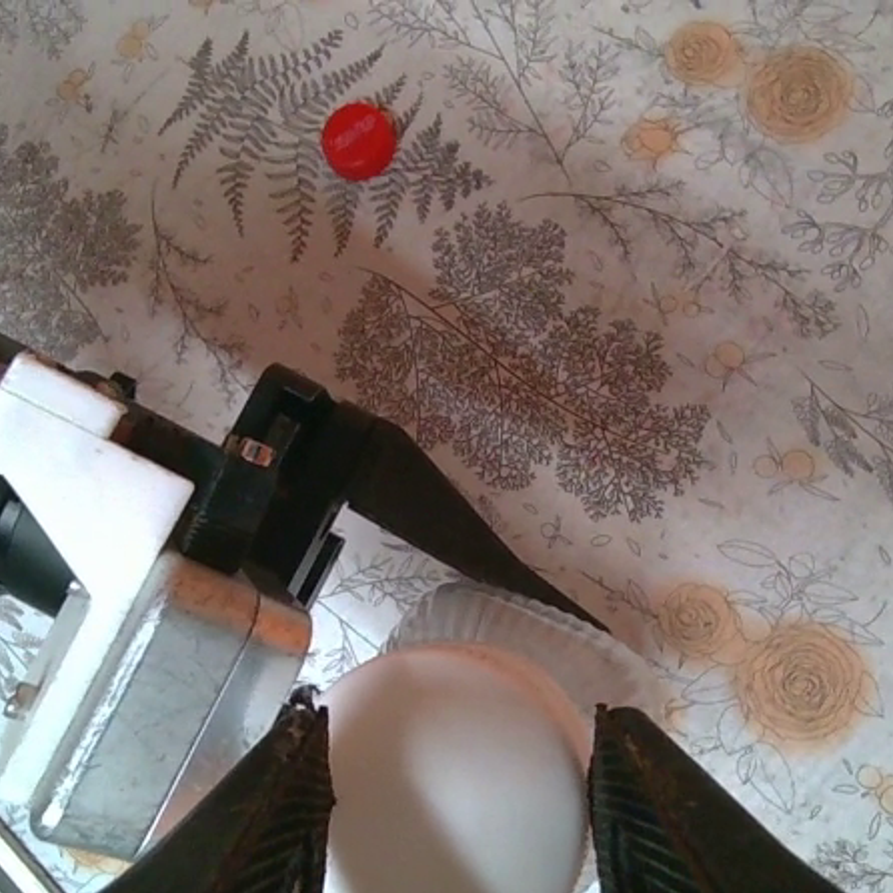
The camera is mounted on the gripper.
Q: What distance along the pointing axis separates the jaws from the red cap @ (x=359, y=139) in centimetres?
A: 27.9
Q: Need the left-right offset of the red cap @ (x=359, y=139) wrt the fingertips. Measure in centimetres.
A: 3.9 left
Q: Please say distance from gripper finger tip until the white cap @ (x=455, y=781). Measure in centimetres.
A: 0.8
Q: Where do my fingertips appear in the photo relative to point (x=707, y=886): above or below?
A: above
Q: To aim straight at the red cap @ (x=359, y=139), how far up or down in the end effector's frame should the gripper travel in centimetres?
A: 5.6 up
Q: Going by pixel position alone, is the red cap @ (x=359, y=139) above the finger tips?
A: yes
